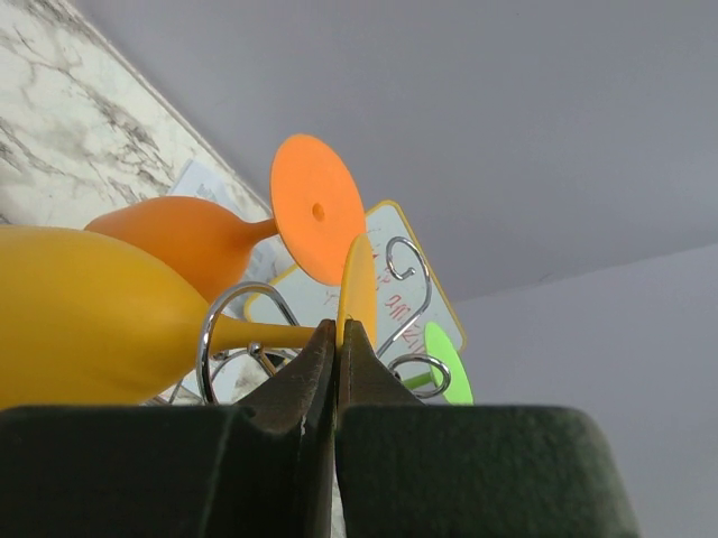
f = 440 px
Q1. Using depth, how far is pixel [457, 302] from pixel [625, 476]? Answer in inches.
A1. Roughly 18.9 in in a straight line.

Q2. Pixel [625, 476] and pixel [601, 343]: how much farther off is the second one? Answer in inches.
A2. by 4.9 in

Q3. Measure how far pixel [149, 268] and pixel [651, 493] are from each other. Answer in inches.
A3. Roughly 33.3 in in a straight line.

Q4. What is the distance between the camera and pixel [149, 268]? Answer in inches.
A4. It's 5.7 in away.

